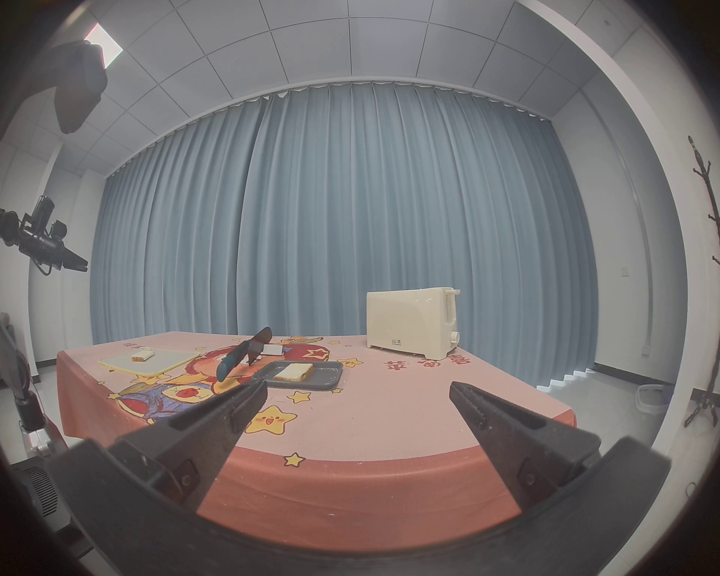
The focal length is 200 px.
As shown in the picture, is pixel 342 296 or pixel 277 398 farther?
pixel 342 296

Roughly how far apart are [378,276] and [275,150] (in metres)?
1.262

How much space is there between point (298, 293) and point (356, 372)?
941 millimetres

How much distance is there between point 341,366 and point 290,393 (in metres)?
0.125

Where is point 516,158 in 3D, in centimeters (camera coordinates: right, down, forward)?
(136.1, -113.9, 121.1)

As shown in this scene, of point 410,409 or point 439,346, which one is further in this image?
point 439,346

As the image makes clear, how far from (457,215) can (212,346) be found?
61.01 inches

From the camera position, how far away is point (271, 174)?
1237 mm

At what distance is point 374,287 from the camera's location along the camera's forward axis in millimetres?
1231

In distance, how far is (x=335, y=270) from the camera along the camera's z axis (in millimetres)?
1232

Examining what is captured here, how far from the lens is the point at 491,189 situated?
4.054 ft

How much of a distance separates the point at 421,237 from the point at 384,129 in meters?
0.944

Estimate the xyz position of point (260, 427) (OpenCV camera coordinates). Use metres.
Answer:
(-0.118, 0.164, 0.186)

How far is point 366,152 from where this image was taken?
1.271 metres

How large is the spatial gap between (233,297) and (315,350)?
40.68 inches

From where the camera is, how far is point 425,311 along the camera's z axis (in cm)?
42.2

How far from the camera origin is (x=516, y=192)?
4.005ft

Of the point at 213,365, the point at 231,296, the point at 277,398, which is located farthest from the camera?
the point at 231,296

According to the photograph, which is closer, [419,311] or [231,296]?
[419,311]

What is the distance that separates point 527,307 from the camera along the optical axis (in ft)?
3.955

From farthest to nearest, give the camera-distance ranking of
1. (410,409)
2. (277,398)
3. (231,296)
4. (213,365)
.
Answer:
1. (231,296)
2. (213,365)
3. (277,398)
4. (410,409)

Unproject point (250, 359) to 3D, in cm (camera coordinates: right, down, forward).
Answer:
(-24.6, 15.8, 39.1)

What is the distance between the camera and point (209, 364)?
14.72 inches
